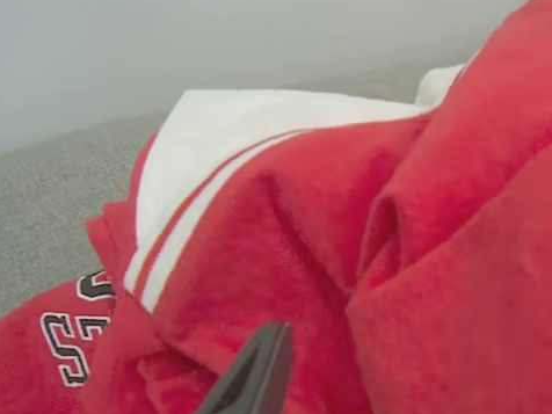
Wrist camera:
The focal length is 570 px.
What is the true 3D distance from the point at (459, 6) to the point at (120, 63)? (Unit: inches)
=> 12.6 inches
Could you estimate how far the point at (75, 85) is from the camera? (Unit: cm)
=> 49.0 centimeters
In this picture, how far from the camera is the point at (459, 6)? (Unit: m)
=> 0.580 meters
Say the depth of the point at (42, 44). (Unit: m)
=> 0.466 meters
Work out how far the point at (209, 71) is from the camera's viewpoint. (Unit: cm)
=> 52.6 centimeters
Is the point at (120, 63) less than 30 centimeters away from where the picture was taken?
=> Nope
